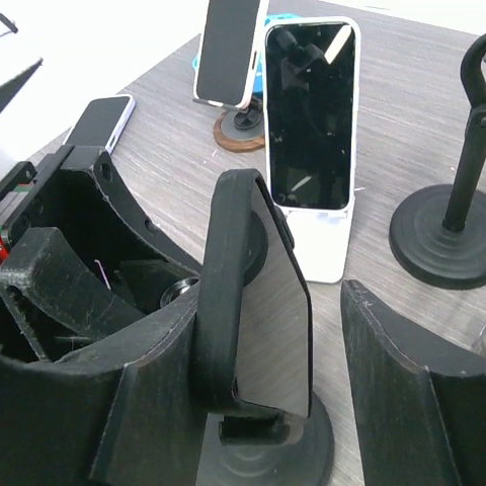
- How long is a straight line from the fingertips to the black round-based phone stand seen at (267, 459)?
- 19 centimeters
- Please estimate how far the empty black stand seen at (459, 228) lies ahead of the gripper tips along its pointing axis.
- 15 centimeters
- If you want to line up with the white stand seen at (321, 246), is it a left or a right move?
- right
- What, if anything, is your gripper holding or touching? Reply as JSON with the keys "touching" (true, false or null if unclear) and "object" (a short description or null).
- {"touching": true, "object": "black stand with a tilted rectangular head"}
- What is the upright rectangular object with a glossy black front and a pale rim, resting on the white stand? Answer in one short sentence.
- It is a smartphone with its screen off.
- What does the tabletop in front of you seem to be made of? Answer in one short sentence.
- It seems to be made of grey wood or a wood-grain laminate.
